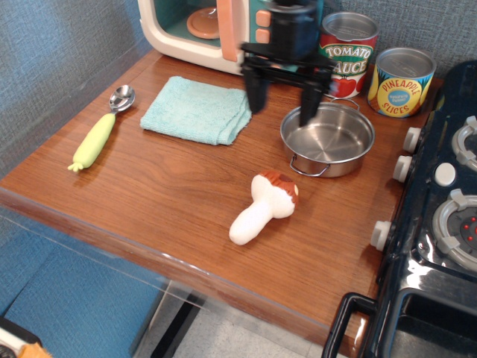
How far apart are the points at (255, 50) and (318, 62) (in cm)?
6.4
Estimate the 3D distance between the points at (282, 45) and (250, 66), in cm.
4.3
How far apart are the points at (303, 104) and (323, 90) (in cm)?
2.2
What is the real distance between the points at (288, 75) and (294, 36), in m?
0.042
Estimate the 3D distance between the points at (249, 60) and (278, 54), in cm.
3.9
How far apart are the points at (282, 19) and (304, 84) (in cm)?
6.3
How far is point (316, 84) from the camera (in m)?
0.414
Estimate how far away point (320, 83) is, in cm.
42.1
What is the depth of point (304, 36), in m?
0.417
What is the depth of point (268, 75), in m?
0.448
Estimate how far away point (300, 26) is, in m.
0.402
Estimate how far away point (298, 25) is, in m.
0.398
